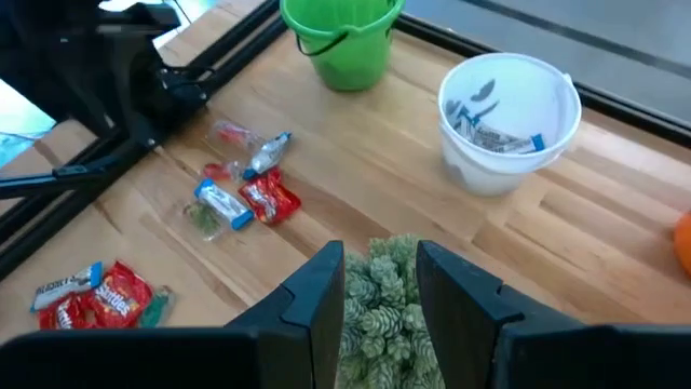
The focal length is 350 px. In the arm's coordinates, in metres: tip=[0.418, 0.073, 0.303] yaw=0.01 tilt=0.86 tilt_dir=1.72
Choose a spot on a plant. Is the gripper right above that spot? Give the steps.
Plant: at (387, 357)
Going straight down, the gripper lands at: (402, 327)
Gap right in the picture: about -0.013 m
Gap up in the picture: about -0.020 m
Picture right, in the arm's axes = (cos(yaw), sin(yaw)) = (cos(0.01), sin(0.01)) = (1.000, 0.010)
Picture up, in the arm's axes = (-sin(yaw), cos(yaw)) = (-0.010, 1.000)
Move = gap right * picture right + gap up * picture up = -0.013 * (1.000, 0.010) + (-0.020) * (-0.010, 1.000) = (-0.013, -0.020) m
Goal = tip + move = (0.418, 0.073) + (-0.013, -0.020) = (0.405, 0.053) m
Distance to move = sqrt((-0.013)^2 + (-0.020)^2) = 0.024 m
Lined up (within 0.02 m)? 0.024 >= 0.02, so no
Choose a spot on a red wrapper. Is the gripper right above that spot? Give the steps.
Red wrapper: at (274, 201)
Going straight down, the gripper lands at: (402, 327)
Gap right in the picture: about -0.161 m
Gap up in the picture: about 0.174 m
Picture right, in the arm's axes = (cos(yaw), sin(yaw)) = (cos(0.01), sin(0.01)) = (1.000, 0.010)
Picture up, in the arm's axes = (-sin(yaw), cos(yaw)) = (-0.010, 1.000)
Move = gap right * picture right + gap up * picture up = -0.161 * (1.000, 0.010) + 0.174 * (-0.010, 1.000) = (-0.163, 0.172) m
Goal = tip + move = (0.418, 0.073) + (-0.163, 0.172) = (0.255, 0.245) m
Distance to move = sqrt((-0.163)^2 + 0.172^2) = 0.237 m
Lined up (within 0.02 m)? 0.237 >= 0.02, so no
